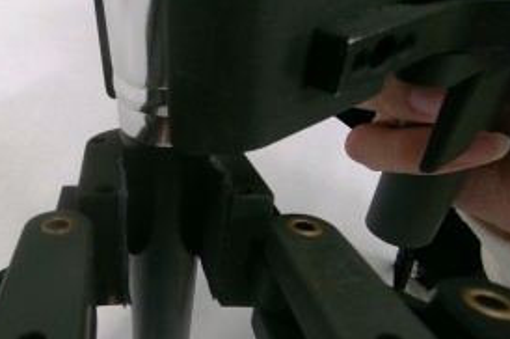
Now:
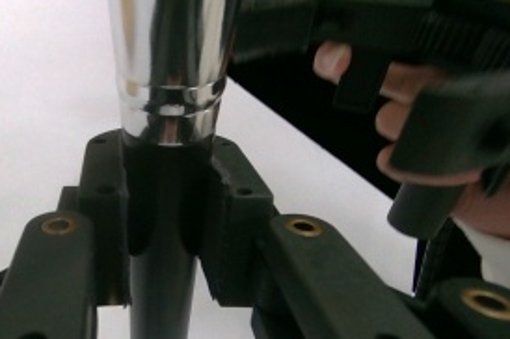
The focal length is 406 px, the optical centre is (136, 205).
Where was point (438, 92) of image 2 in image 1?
moved
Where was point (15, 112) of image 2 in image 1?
out of view
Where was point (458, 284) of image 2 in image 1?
on the gripper
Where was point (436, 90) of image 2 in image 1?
moved
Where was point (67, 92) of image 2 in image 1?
[3, 27]
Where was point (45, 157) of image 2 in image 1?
out of view
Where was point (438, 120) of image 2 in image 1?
moved
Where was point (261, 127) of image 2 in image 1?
hidden
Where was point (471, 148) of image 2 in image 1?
moved
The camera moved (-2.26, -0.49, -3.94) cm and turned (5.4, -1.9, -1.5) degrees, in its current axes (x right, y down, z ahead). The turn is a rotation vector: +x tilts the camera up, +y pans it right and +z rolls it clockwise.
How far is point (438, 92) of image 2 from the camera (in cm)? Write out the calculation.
Same point in image 1: it moved, so can't triangulate
Depth ≈ 8.7 cm
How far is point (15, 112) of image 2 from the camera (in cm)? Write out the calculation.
Same point in image 1: out of view, so can't triangulate
Depth ≈ 27.7 cm
